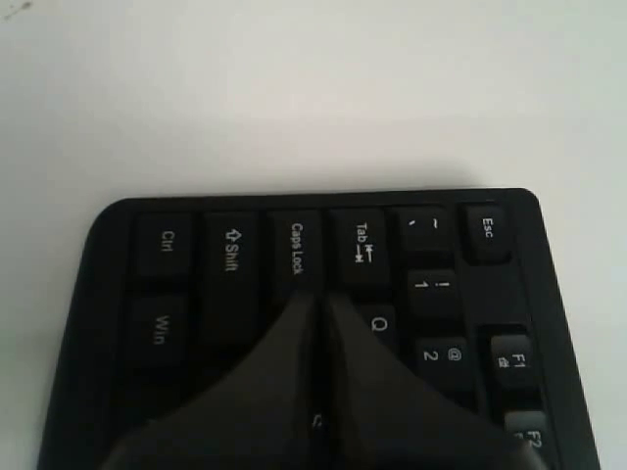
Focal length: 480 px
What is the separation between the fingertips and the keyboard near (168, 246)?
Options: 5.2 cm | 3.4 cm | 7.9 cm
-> 5.2 cm
